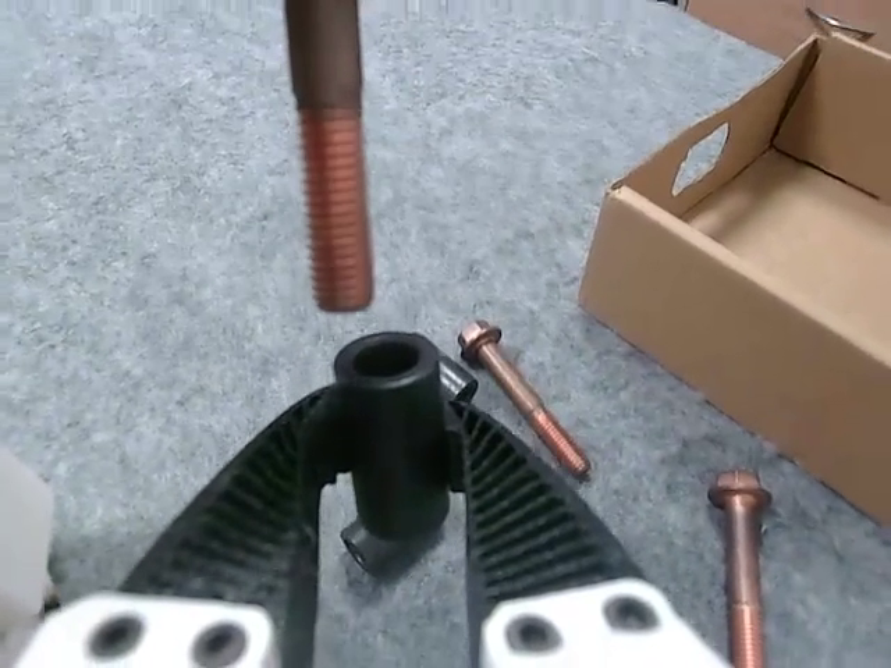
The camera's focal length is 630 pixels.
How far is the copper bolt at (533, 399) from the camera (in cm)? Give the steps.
True size ≈ 7.0 cm
Endpoints: (466, 327), (588, 459)
Size in the image = sqrt((588 - 466)^2 + (459 - 327)^2) = 180 px
Depth = focal length * true size / size in the image = 630 * 7.0 / 180 = 24.5 cm
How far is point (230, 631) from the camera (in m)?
0.076
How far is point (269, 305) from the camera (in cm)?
28.5
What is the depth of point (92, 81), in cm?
40.5
